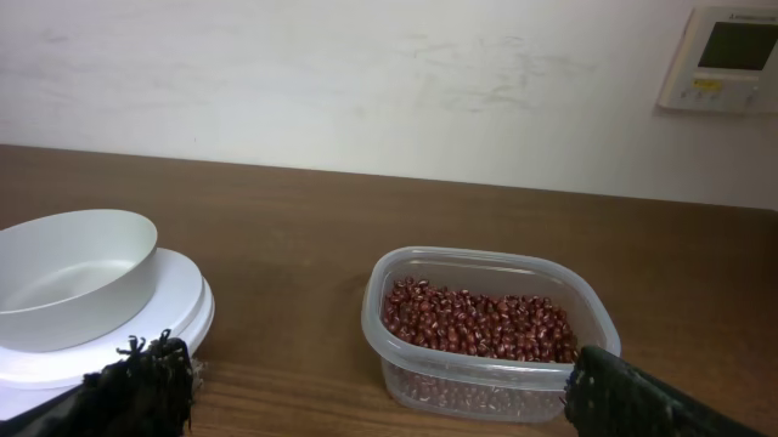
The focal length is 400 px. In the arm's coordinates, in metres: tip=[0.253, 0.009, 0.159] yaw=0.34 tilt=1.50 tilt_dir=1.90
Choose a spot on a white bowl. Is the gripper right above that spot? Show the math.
White bowl: pixel (77, 281)
Where the gripper would land: below the image
Offset right in the image ≈ -0.237 m
Offset up in the image ≈ 0.177 m
Image right, in the arm's axes = (cos(yaw), sin(yaw)) = (cos(0.34), sin(0.34)) = (0.943, 0.333)
Image up, in the arm's axes = (-sin(yaw), cos(yaw)) = (-0.333, 0.943)
Move = offset right × image right + offset up × image up = -0.237 × (0.943, 0.333) + 0.177 × (-0.333, 0.943) = (-0.282, 0.088) m
Target = tip + move = (0.253, 0.009) + (-0.282, 0.088) = (-0.029, 0.097) m
Length of the move = √((-0.282)² + 0.088²) = 0.295 m
Lined up (within 0.02 m)? 0.295 ≥ 0.02, so no
